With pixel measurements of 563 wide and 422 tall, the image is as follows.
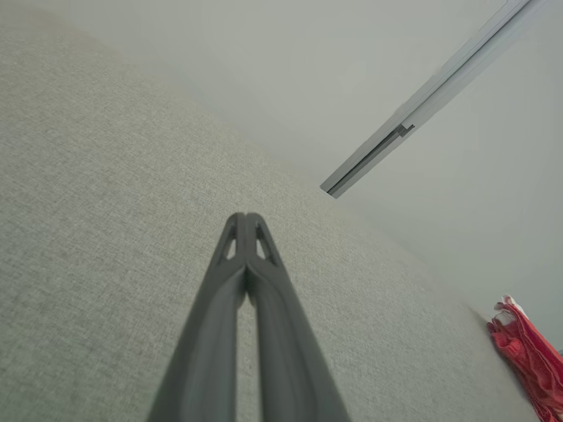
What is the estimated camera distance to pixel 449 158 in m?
0.73

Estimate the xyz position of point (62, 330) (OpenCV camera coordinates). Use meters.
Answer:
(-0.105, 0.058, 0.128)

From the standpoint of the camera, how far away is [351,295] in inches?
11.52

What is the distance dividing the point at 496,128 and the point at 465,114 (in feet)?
0.27

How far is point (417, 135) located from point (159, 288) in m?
0.70

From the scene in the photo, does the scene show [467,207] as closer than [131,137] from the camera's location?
No

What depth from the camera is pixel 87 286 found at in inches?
5.75

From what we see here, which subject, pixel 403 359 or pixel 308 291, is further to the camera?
pixel 403 359

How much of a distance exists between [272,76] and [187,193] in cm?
50.1

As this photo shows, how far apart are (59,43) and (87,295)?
0.31 meters

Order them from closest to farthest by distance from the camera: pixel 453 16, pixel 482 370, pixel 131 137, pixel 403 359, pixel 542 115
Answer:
pixel 131 137, pixel 403 359, pixel 482 370, pixel 453 16, pixel 542 115

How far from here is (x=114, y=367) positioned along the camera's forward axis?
13.3cm

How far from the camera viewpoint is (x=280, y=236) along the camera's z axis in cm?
28.0

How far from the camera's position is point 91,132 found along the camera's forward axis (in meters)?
0.22

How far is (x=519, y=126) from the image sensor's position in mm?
676

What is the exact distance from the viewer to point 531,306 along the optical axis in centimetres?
99.3

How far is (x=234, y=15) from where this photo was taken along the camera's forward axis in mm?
582

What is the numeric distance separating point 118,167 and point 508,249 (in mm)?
1028

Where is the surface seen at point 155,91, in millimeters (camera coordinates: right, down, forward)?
(-155, -148, 336)

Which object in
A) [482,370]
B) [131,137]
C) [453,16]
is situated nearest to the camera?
[131,137]

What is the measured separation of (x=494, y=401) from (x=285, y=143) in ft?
1.95

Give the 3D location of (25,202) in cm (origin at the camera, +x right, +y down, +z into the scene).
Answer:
(-14.8, -0.5, 14.9)

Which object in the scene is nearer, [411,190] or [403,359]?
[403,359]
